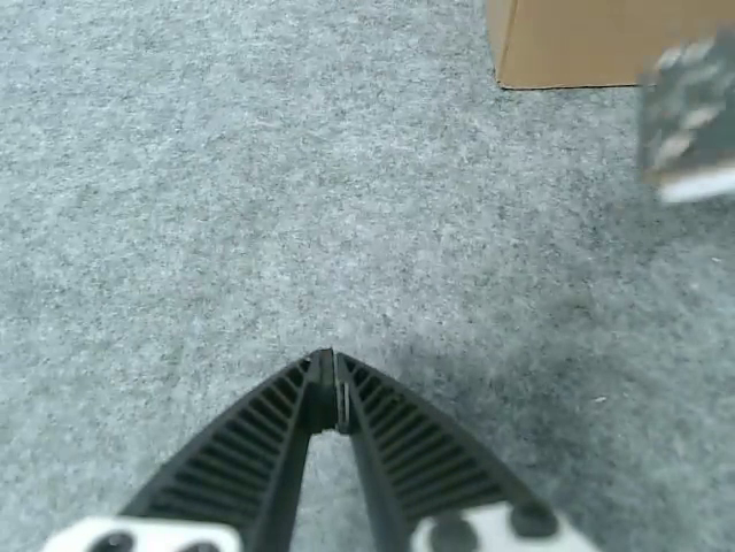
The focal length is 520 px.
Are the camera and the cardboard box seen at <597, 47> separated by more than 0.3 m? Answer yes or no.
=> No
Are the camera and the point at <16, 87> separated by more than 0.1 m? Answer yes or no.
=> Yes
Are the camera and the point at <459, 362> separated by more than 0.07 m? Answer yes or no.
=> Yes
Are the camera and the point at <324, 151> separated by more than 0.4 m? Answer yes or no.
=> No
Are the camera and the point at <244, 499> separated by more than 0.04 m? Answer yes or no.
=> Yes
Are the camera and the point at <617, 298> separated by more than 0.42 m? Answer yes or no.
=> No
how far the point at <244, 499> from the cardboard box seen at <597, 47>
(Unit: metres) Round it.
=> 0.22 m
